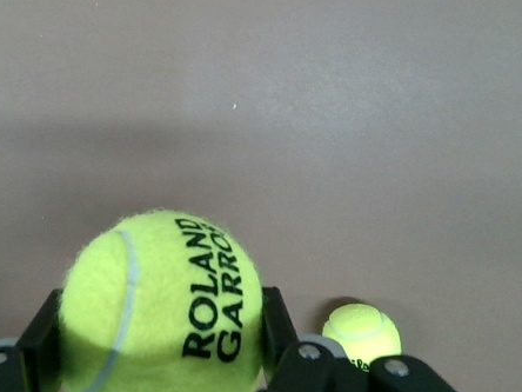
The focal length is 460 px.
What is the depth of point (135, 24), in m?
0.45
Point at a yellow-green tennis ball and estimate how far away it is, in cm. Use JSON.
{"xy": [160, 306], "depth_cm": 11.7}
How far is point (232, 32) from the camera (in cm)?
44.3
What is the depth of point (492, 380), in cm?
44.1
